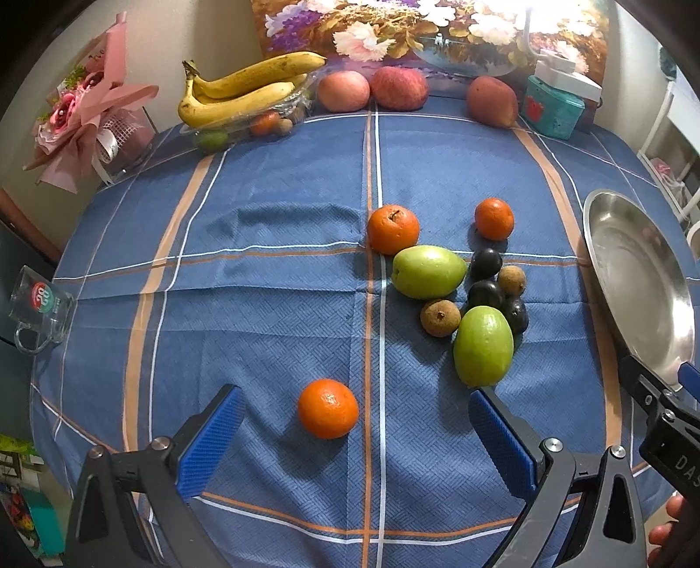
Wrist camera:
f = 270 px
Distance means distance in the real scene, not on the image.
How far off is the point at (295, 296) from the point at (524, 439)? No need to be exact.
=> 18 cm
Of the point at (574, 356) and the point at (416, 120), which lies nearer to the camera?
=> the point at (574, 356)
Range to the point at (279, 348)? No need to be exact.
=> 19 cm
